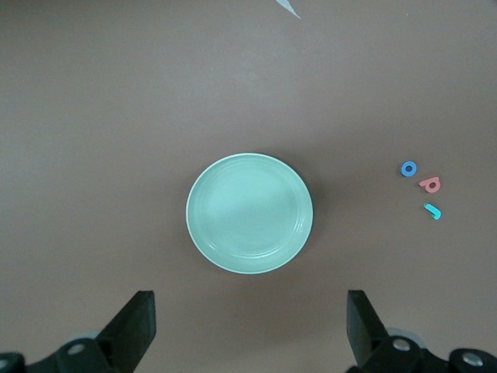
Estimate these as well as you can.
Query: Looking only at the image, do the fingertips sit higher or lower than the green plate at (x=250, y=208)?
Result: Lower.
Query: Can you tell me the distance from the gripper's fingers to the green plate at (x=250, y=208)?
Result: Approximately 0.368 m.
